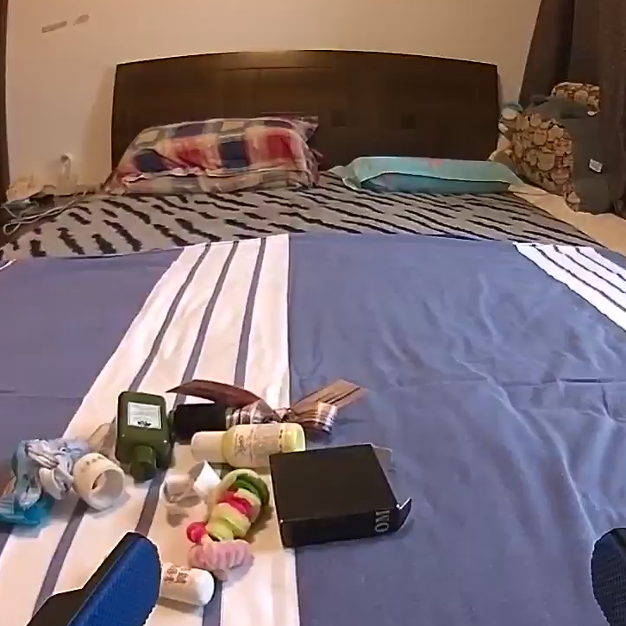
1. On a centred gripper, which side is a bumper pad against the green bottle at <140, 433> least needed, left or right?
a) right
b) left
a) right
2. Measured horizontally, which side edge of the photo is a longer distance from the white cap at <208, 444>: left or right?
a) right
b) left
a) right
